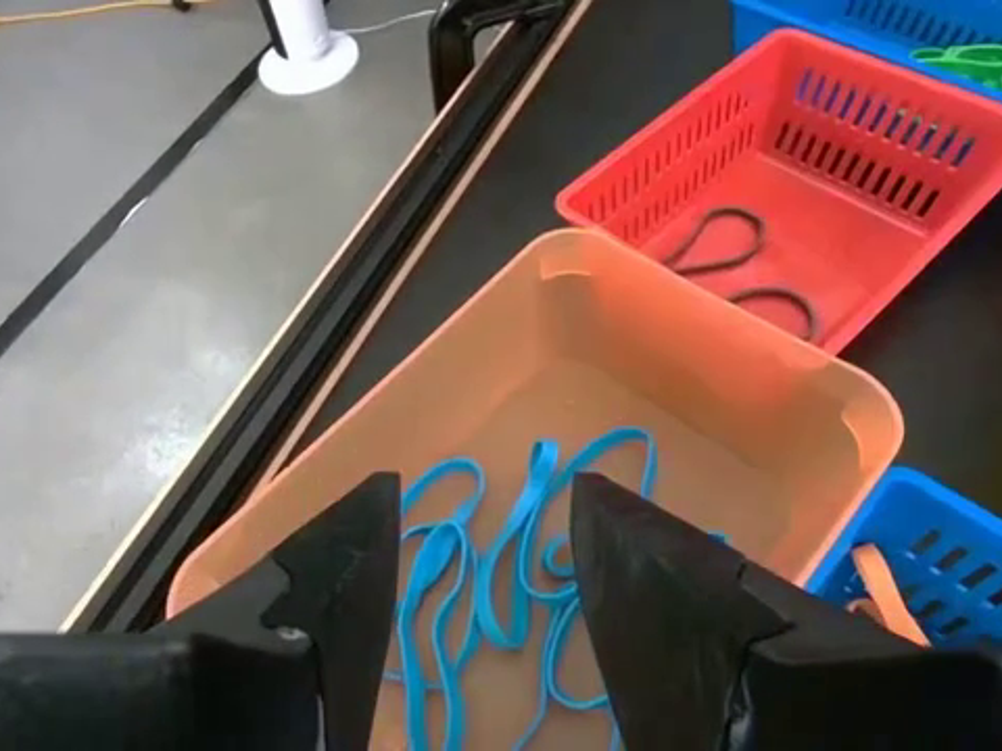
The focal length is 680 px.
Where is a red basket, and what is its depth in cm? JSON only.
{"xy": [863, 155], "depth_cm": 30.0}
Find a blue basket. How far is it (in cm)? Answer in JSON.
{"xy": [992, 587], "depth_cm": 18.5}
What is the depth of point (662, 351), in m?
0.25
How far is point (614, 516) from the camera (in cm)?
8.7
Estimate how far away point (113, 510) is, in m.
1.22
